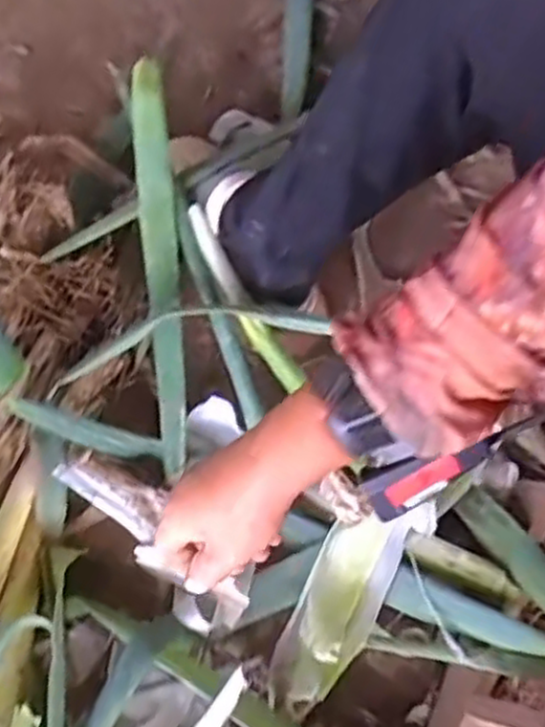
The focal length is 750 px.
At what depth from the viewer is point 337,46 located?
3.335 ft

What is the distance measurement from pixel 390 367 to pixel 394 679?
0.392 metres

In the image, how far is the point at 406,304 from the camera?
372mm

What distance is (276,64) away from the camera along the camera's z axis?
0.993 meters

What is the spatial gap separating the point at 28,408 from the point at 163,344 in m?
0.149

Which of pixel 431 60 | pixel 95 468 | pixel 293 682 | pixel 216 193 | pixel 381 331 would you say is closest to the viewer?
pixel 381 331

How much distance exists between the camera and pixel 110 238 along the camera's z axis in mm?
736

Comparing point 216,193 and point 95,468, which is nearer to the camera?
point 95,468

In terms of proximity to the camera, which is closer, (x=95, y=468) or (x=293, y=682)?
(x=293, y=682)

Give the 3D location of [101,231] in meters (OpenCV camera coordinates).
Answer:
(-0.167, -0.126, 0.736)

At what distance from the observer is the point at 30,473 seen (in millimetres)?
637

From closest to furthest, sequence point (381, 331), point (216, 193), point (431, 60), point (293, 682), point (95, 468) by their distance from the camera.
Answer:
point (381, 331), point (431, 60), point (293, 682), point (95, 468), point (216, 193)

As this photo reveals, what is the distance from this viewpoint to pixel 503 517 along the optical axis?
0.690 metres

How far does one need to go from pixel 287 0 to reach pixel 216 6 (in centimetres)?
9.6

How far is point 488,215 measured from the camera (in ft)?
1.167

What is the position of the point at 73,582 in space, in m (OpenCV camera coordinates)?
(-0.177, 0.195, 0.636)

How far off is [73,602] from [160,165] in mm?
415

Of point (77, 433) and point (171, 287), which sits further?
point (171, 287)

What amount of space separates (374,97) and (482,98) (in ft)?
0.246

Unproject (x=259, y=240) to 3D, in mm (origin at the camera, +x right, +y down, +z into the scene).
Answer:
(-14, -107, 695)

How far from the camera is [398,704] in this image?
62.2cm

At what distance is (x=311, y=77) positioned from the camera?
975 mm
